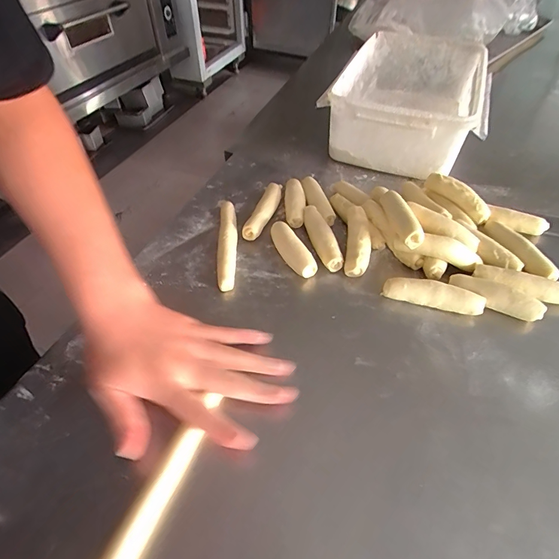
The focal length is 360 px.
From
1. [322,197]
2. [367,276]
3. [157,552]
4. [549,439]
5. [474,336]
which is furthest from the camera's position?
[322,197]

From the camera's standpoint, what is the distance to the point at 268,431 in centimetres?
34.9

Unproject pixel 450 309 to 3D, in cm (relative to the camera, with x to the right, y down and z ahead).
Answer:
(19.8, 3.4, 41.9)

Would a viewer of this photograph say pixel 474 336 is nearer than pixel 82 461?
No

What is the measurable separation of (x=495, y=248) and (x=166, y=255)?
42.5cm

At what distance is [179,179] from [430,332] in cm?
226.7

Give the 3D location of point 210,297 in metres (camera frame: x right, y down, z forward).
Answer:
(-0.084, 0.022, 0.438)

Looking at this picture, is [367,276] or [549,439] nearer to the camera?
[549,439]

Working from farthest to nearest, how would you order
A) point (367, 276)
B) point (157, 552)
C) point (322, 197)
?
point (322, 197) → point (367, 276) → point (157, 552)

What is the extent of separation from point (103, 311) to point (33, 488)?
6.00 inches

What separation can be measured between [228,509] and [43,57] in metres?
0.42

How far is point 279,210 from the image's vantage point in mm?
549

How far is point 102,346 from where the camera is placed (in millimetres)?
331

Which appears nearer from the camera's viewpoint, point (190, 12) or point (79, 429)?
point (79, 429)

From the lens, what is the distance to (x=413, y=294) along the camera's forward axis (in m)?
0.42

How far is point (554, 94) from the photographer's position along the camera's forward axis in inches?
33.86

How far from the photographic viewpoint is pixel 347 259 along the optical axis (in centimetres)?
45.8

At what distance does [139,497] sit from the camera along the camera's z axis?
0.29 metres

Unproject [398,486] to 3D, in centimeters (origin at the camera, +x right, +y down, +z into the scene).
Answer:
(10.0, 17.4, 30.5)

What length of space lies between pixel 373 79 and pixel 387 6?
0.44 meters

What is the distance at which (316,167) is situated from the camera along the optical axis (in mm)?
646

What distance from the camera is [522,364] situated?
1.239ft

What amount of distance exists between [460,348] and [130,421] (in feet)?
1.10
